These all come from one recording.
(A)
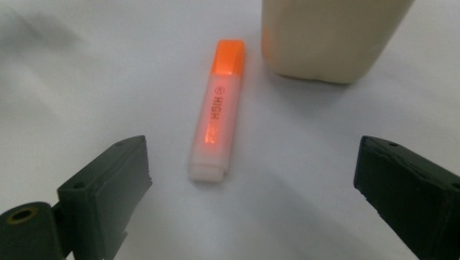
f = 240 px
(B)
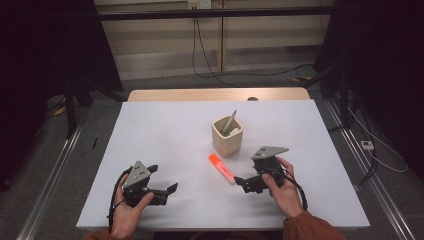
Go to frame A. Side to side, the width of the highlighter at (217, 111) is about two centimetres.
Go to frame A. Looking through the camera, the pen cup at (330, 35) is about fourteen centimetres away.
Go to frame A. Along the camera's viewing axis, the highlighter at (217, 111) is sixteen centimetres out.
